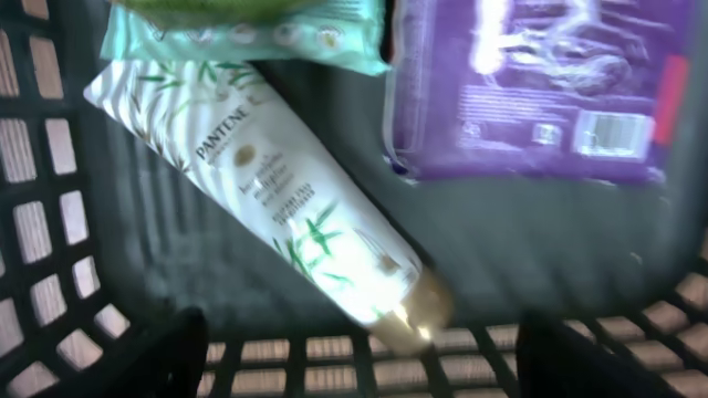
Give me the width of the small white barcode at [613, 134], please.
0.019 meters
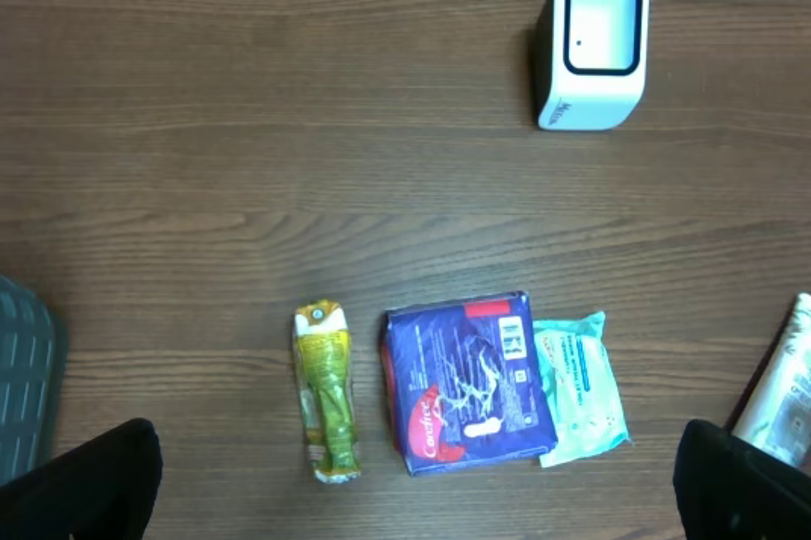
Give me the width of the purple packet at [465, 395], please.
0.119 meters
